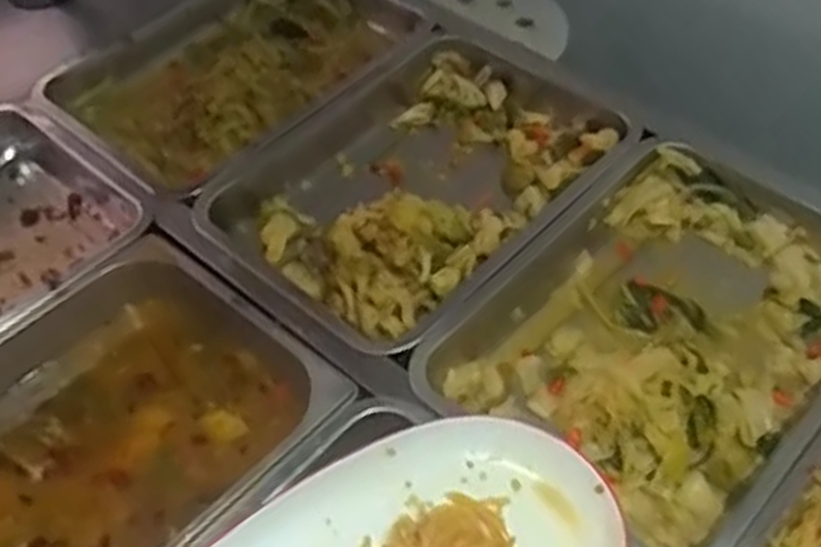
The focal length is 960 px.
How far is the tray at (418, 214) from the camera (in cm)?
87.0
